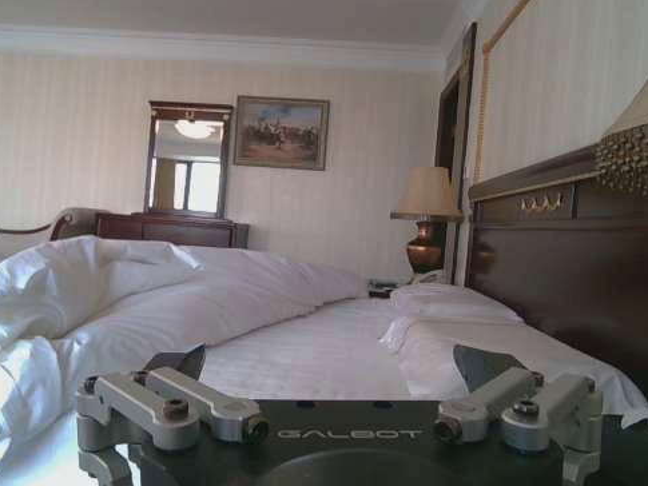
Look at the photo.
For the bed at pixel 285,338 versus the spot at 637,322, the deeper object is the bed at pixel 285,338.
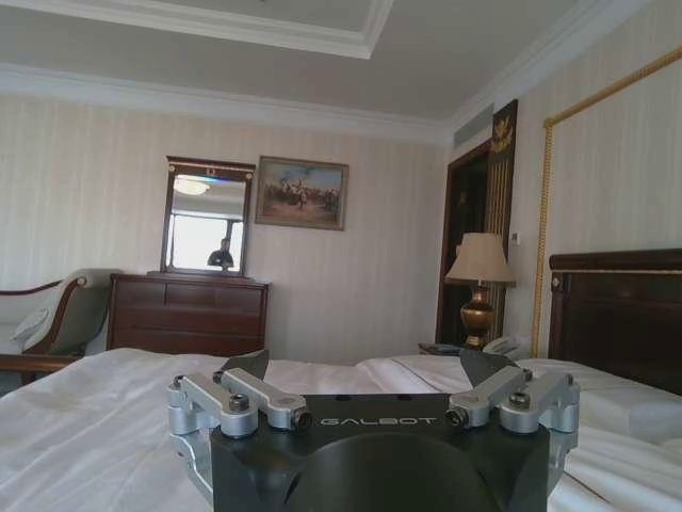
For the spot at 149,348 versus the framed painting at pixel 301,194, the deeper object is the framed painting at pixel 301,194.
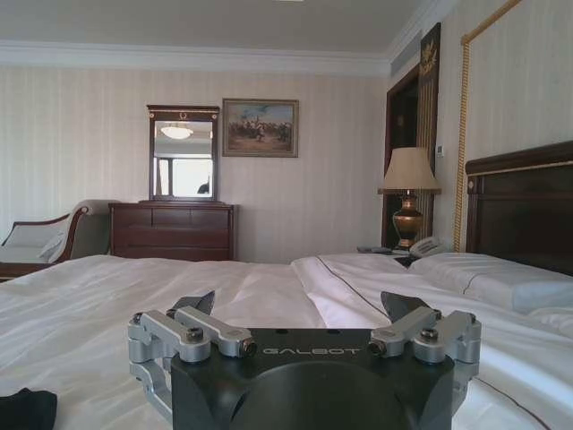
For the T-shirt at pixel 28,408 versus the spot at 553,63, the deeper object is the spot at 553,63.
